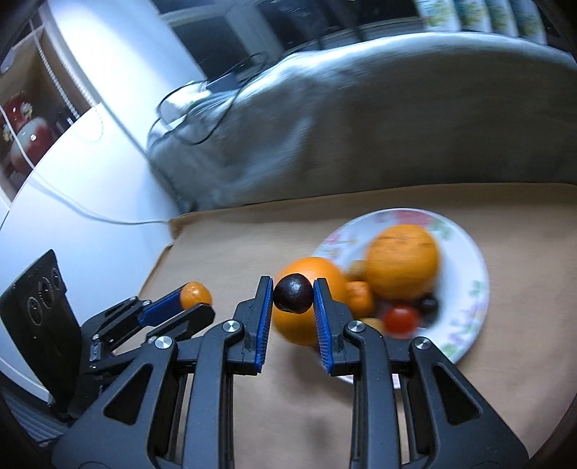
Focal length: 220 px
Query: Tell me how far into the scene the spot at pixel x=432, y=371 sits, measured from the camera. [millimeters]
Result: approx. 50 millimeters
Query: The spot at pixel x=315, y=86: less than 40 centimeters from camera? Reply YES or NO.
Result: YES
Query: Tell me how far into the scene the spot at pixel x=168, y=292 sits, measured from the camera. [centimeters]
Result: approx. 37.4 centimeters
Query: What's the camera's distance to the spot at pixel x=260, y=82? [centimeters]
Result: approx. 22.5 centimeters
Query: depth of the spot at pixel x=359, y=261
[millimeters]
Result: approx. 211 millimeters
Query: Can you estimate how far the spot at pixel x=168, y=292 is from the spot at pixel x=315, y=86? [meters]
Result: approx. 0.416 meters
